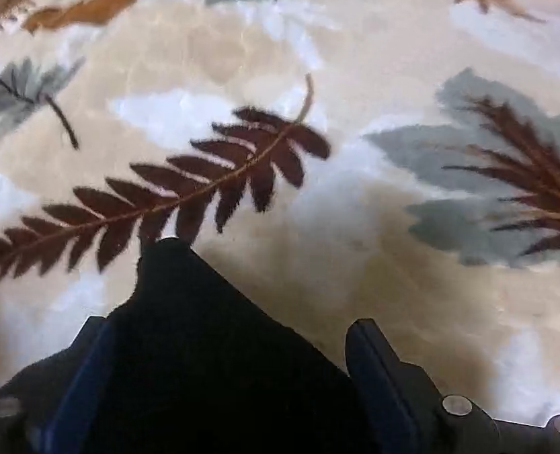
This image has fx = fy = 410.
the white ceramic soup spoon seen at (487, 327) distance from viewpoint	not in this picture
pixel of the blanket	(353, 76)
